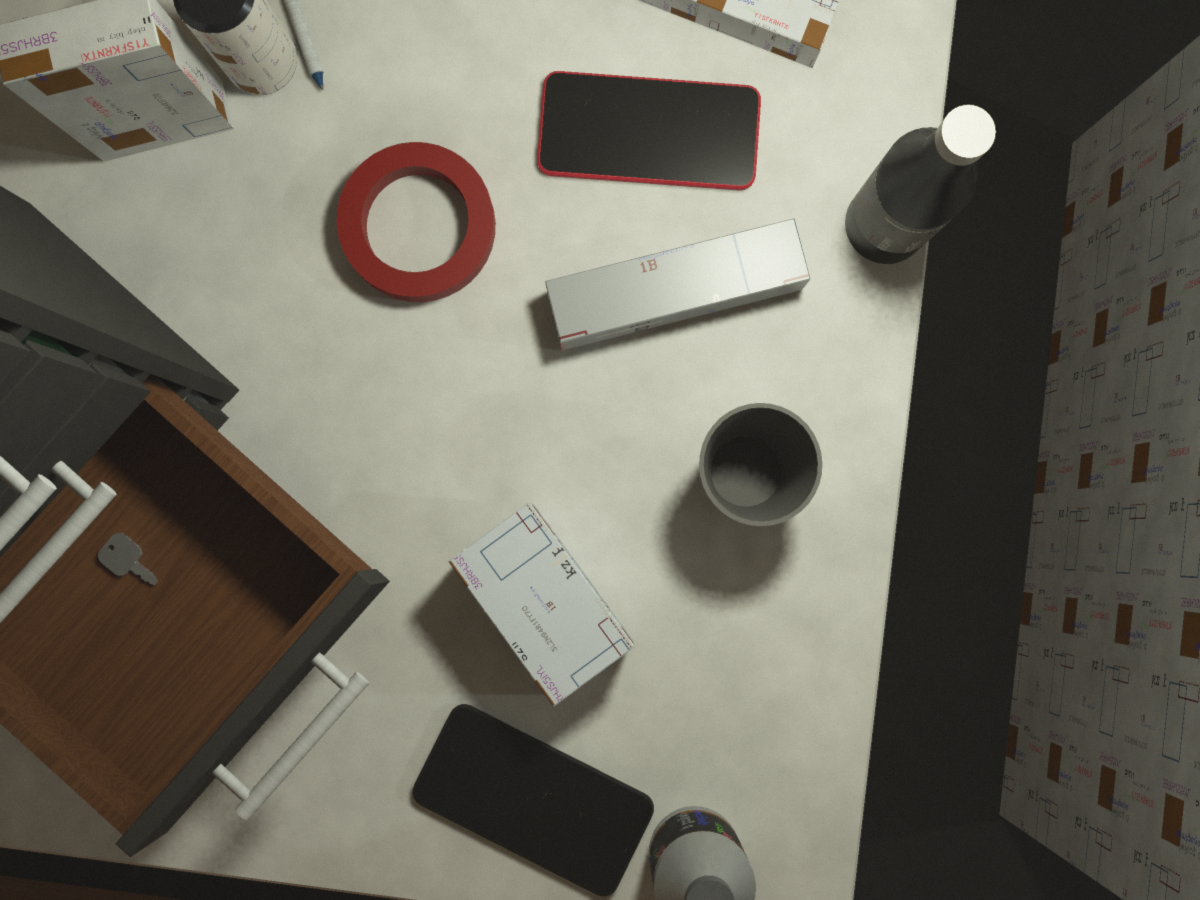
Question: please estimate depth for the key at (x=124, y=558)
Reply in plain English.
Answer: I'd estimate 908 mm.

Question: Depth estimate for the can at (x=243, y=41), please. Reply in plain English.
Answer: About 931 mm from the camera.

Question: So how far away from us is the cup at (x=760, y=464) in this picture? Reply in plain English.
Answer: Depth: 1014 mm.

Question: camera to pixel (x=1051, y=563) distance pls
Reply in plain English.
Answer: Depth: 1718 mm.

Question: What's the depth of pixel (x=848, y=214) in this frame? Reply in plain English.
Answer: Pixel (x=848, y=214) sits about 1016 mm away.

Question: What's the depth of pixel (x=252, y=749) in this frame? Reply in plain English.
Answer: The depth is 1005 mm.

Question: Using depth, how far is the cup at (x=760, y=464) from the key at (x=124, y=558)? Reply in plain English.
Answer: It's about 436 mm.

